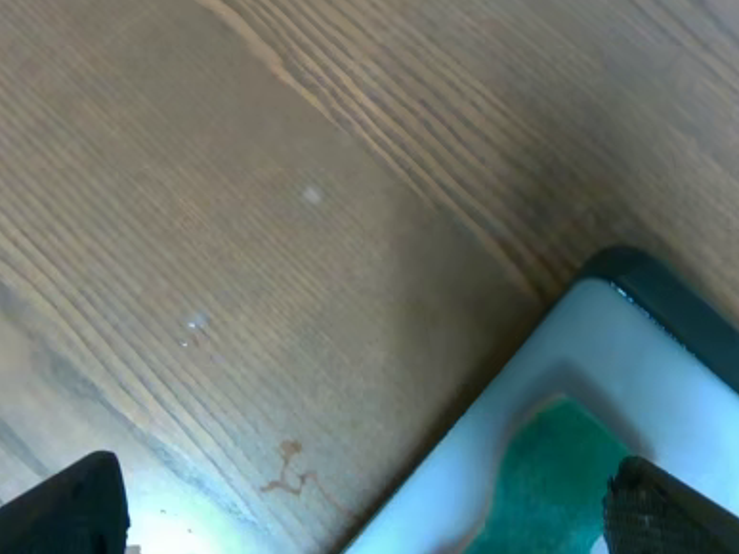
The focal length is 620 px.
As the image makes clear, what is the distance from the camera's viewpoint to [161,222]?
0.332 metres

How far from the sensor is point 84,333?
1.036 ft

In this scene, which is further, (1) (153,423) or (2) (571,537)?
(1) (153,423)

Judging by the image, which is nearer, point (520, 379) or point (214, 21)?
point (520, 379)

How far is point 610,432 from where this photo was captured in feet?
0.970

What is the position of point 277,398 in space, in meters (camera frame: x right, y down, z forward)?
(-0.047, 0.061, 0.316)

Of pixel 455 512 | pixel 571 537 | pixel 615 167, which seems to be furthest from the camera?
pixel 615 167

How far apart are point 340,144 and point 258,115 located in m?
0.049

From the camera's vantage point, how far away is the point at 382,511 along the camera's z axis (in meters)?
0.303

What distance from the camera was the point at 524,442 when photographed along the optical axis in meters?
0.292

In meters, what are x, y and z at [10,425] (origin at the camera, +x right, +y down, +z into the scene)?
(-0.177, 0.073, 0.303)

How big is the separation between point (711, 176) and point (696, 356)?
0.111 m

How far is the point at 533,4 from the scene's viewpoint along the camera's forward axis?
0.382 metres

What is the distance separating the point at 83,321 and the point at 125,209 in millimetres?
63

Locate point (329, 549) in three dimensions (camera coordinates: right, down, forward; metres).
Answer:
(-0.020, 0.132, 0.302)

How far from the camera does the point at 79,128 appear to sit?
0.340 metres

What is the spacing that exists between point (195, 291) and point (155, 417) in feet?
0.218

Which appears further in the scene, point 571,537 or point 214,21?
point 214,21

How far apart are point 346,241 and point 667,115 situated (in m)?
0.210

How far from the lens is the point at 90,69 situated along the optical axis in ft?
1.145

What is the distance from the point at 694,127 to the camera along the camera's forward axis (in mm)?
371

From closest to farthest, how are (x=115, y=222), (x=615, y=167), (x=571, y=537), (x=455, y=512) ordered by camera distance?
(x=571, y=537)
(x=455, y=512)
(x=115, y=222)
(x=615, y=167)

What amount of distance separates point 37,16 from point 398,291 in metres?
0.263
